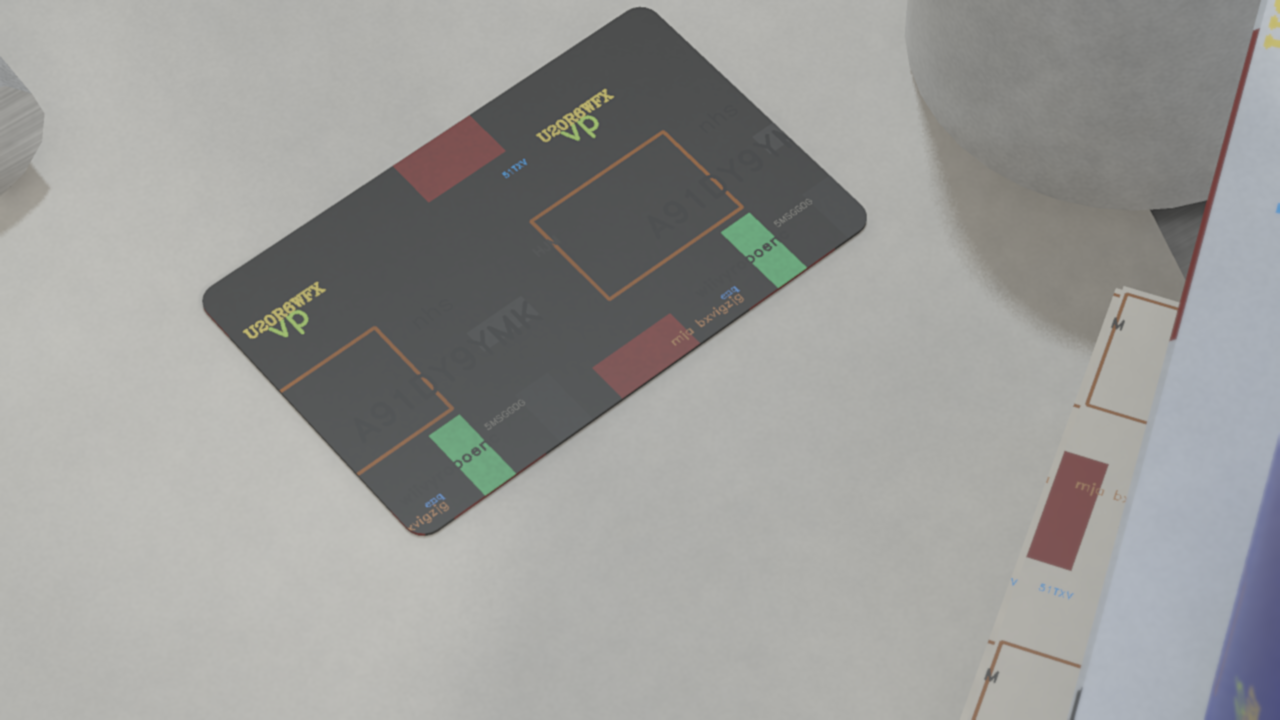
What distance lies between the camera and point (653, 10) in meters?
0.567

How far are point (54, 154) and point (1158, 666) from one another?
0.723 ft

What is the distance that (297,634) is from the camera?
0.509 metres

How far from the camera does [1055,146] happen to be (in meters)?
0.538

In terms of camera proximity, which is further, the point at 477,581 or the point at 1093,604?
the point at 477,581

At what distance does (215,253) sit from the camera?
543mm

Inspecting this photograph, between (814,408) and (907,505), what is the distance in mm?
21

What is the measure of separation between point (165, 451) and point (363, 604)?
0.039 meters

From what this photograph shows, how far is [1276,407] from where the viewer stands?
418mm

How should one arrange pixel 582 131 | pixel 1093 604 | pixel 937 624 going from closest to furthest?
pixel 1093 604, pixel 937 624, pixel 582 131

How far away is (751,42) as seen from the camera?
56.4 cm

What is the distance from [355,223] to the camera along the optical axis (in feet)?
1.789

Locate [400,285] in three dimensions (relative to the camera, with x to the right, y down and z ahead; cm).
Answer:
(-3.5, -1.1, 53.9)

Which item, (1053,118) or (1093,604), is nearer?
(1093,604)

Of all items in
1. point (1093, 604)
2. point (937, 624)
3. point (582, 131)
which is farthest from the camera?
point (582, 131)

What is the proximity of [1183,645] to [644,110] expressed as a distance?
0.179 metres

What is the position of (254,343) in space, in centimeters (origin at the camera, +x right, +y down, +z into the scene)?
(-5.6, -0.2, 53.4)

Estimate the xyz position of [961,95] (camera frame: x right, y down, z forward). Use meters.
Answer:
(0.048, -0.039, 0.544)

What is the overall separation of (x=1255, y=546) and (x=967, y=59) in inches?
7.61

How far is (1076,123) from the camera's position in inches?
20.91

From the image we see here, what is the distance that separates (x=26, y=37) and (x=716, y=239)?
11.3 centimetres

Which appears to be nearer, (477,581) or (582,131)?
(477,581)

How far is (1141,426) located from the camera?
1.603 feet
